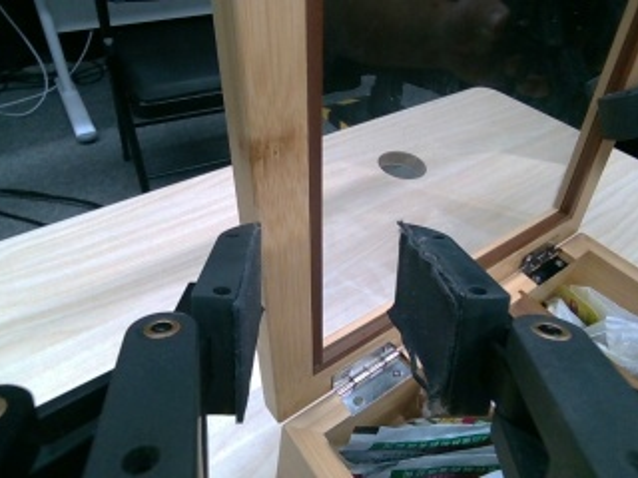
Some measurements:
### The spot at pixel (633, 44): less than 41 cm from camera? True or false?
true

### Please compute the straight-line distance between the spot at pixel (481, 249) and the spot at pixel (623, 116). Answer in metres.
~0.090 m

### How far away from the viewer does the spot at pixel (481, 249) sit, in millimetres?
About 232 mm.

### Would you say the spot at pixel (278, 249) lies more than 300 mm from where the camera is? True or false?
false

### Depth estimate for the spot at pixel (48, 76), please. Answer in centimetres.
I'd say 171.8 cm.

